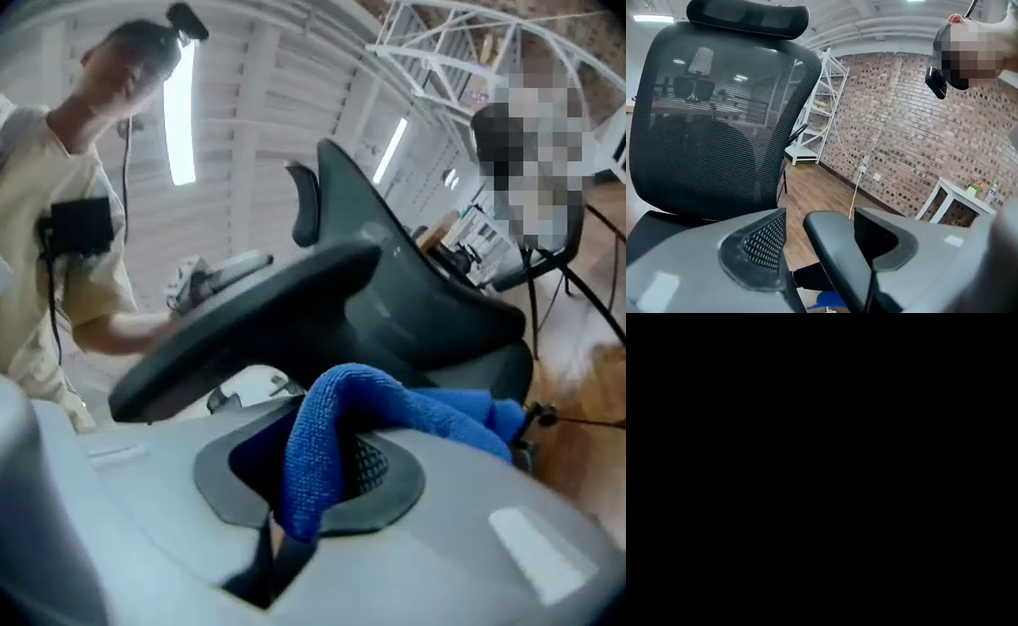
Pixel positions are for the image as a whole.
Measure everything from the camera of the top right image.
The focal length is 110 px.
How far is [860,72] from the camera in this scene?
5.348 feet

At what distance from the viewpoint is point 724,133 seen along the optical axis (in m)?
0.198

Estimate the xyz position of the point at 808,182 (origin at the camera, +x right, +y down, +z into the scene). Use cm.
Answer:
(-18.7, 36.0, 153.9)

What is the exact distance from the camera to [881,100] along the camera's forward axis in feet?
4.718

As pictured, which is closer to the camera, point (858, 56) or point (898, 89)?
point (898, 89)

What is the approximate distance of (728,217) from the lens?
0.220 meters

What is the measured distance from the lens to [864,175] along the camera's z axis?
1647mm

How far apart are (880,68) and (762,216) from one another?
7.144 feet

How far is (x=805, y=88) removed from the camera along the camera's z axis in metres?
0.272

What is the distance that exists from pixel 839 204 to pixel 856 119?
4.246ft

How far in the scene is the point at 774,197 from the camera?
27.7 centimetres

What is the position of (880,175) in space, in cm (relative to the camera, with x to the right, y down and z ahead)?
(82.1, 26.9, 147.9)

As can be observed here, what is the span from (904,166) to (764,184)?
1571mm

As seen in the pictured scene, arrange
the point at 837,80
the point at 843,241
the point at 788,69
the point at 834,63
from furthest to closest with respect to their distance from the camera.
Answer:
the point at 837,80 > the point at 834,63 > the point at 788,69 > the point at 843,241

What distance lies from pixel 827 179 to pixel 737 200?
1635 mm

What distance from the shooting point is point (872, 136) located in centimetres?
156.2

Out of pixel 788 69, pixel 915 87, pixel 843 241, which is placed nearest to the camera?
pixel 843 241

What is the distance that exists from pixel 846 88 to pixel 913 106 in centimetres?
115.8

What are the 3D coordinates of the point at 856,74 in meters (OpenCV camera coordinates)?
(0.609, -1.424, 1.681)

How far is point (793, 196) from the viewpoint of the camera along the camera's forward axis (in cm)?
116.0

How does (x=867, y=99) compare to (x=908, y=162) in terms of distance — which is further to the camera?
(x=867, y=99)

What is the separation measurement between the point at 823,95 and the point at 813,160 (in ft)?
4.463

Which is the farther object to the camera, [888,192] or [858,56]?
[858,56]
